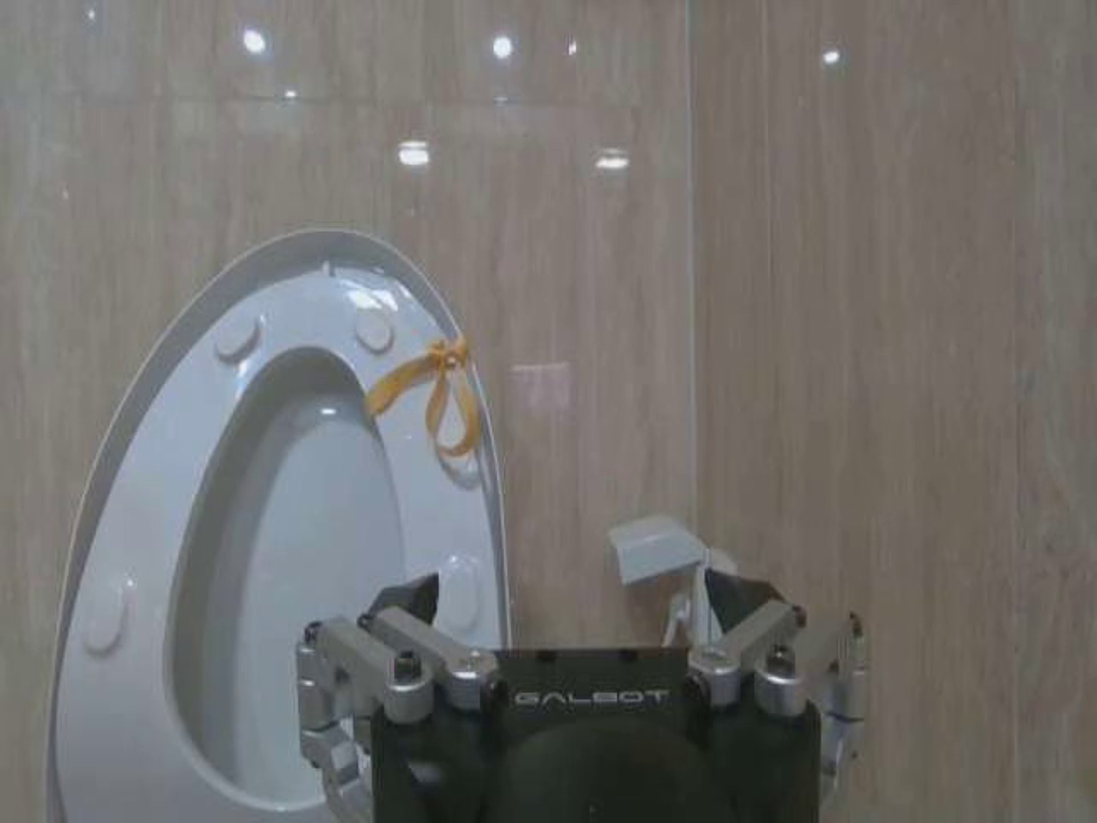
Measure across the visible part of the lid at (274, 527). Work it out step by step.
Physical size ≈ 38.0 cm
Edges: (76, 527), (503, 527)
Apparent size = 503 - 76 = 427 px
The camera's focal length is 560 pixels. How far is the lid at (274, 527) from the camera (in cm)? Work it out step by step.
Distance from the camera = focal length · physical size / apparent size = 560 · 38.0 / 427 = 49.8 cm
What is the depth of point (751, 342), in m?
0.641
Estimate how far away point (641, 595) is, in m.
0.804
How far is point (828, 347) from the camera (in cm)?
48.3
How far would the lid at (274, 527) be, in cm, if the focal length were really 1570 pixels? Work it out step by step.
Distance from the camera = focal length · physical size / apparent size = 1570 · 38.0 / 427 = 139.7 cm
